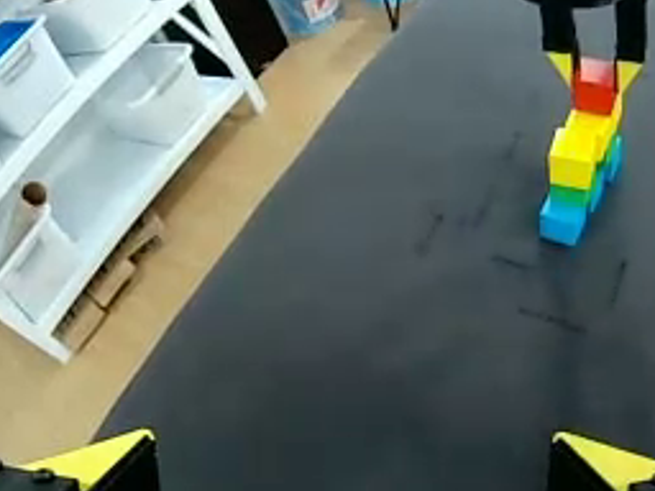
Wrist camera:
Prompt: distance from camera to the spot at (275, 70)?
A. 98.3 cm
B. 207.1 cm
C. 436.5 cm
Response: B

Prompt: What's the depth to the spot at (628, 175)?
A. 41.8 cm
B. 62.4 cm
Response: A

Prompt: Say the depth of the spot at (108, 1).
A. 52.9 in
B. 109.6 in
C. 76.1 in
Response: A

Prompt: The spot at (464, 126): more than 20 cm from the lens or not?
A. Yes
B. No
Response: A

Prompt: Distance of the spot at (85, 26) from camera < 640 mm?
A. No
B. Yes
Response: A

